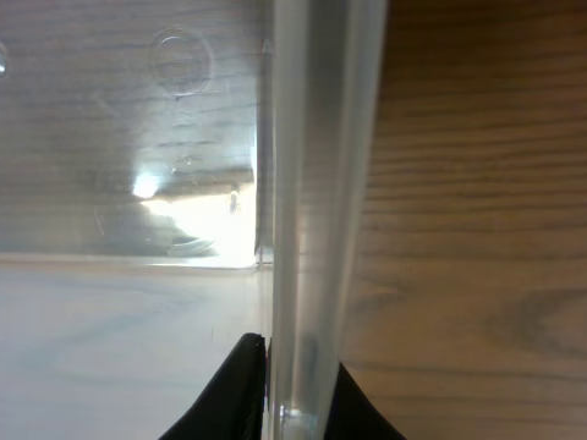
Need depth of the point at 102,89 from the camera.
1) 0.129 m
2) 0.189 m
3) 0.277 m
1)
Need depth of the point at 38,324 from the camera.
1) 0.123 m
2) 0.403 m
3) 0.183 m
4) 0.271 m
3)
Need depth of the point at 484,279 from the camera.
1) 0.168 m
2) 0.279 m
1)
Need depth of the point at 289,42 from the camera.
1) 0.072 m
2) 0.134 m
2)
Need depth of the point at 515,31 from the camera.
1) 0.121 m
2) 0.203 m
1)
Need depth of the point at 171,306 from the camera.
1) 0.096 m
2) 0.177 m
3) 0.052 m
2)
